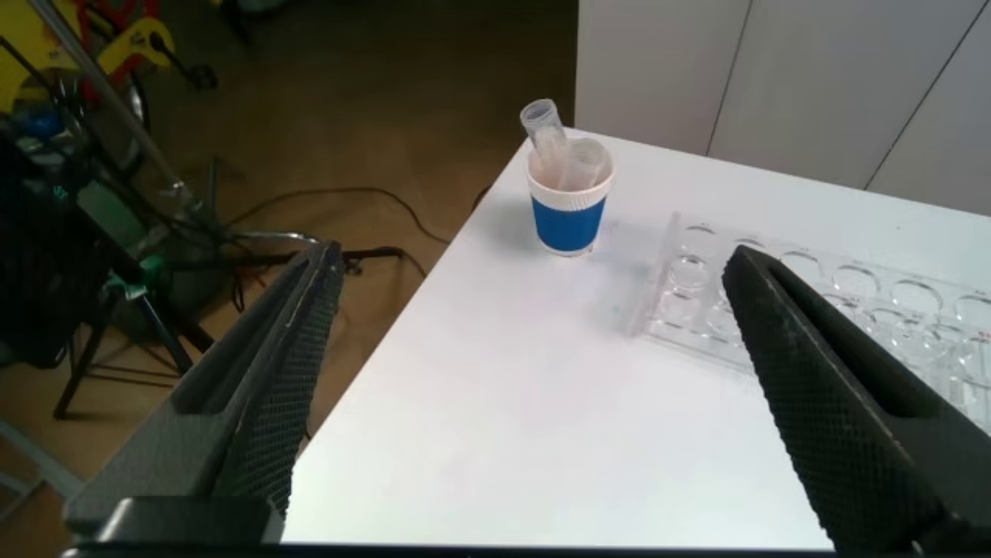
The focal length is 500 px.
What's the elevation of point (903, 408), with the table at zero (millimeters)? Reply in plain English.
Its height is 302 millimeters.
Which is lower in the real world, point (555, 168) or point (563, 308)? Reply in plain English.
It's point (563, 308).
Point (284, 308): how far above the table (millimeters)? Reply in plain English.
Its height is 308 millimeters.
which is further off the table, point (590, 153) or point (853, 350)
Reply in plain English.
Point (853, 350) is higher.
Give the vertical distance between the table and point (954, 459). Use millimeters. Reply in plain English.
Its height is 306 millimeters.
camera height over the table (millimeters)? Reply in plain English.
It's 380 millimeters up.
